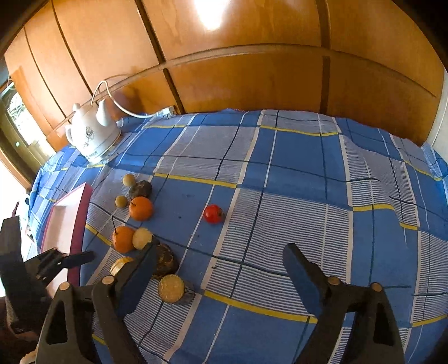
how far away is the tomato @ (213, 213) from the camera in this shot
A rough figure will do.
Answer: The depth is 22 cm.
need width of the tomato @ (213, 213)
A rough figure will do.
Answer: 3 cm
